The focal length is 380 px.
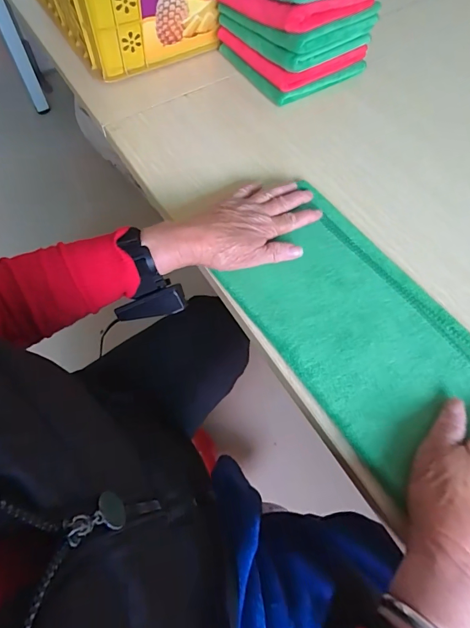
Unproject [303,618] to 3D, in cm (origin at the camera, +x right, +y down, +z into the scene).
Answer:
(6.2, 28.0, 43.6)

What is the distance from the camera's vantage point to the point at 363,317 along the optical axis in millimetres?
396

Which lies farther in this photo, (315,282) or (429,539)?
(315,282)

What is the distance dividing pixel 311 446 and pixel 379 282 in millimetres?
793

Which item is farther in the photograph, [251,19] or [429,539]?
[251,19]

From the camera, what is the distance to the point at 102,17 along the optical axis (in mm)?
459

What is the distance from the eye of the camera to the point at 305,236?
0.427m

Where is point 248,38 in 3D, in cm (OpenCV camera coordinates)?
(2.1, -41.7, 51.3)

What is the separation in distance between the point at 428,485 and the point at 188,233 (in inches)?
10.87

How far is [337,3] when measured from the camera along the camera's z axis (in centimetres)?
44.7

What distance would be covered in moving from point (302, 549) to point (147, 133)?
0.549 meters

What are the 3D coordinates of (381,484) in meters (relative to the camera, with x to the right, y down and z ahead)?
(0.116, 0.130, 0.351)

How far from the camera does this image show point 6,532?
0.524ft

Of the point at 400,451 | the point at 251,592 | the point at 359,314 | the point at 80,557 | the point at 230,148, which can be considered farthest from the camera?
the point at 230,148

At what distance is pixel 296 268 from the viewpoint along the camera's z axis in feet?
1.358

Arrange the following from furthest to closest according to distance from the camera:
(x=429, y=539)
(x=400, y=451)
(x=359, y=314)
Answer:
(x=359, y=314) > (x=400, y=451) > (x=429, y=539)

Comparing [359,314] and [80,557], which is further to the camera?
[359,314]

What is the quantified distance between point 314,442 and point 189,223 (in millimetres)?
882

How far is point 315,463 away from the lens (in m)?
1.109

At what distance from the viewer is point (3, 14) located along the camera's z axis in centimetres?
128.8

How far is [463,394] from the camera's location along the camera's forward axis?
0.374 meters

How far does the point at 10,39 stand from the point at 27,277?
1.714m

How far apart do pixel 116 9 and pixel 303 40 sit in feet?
0.857
